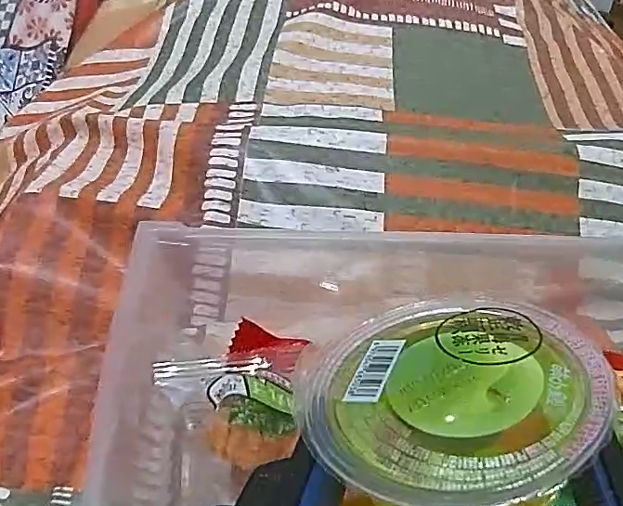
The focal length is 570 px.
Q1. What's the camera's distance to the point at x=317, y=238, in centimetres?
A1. 28.9 cm

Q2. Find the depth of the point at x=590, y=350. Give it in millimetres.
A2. 99 mm

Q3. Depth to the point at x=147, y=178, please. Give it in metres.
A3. 0.302 m

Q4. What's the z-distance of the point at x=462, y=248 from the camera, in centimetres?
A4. 29.2 cm

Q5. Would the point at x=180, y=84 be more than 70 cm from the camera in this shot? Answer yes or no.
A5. No

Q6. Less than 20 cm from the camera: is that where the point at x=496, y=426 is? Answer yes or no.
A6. Yes

